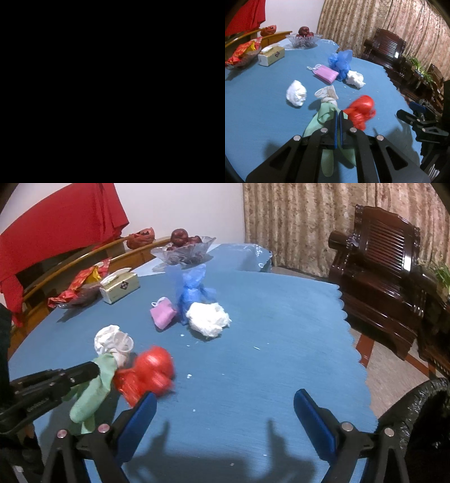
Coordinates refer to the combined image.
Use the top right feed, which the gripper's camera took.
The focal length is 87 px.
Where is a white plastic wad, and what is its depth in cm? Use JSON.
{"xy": [355, 78], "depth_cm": 25.4}
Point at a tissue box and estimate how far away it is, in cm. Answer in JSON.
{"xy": [271, 56], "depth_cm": 26.0}
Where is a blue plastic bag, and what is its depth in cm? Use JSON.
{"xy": [341, 63], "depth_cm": 26.2}
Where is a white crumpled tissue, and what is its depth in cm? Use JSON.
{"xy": [296, 95], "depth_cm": 15.8}
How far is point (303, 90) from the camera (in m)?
0.169
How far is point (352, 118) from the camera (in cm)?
15.6
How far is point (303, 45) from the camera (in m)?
0.472
